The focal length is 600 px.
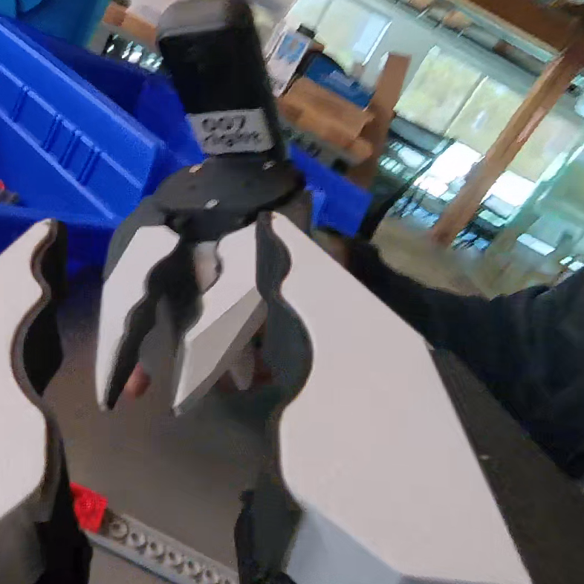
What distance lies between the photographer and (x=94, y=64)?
0.591 m

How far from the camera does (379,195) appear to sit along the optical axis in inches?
95.21

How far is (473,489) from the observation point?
7.8 cm

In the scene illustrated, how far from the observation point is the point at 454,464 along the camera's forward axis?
0.081m

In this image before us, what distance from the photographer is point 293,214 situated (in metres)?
0.280

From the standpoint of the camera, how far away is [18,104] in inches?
15.79

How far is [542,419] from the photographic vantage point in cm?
42.8

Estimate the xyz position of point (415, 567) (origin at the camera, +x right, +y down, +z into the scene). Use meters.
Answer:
(0.012, 0.029, 0.068)

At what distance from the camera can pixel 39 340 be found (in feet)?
0.310

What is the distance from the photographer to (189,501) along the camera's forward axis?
262mm
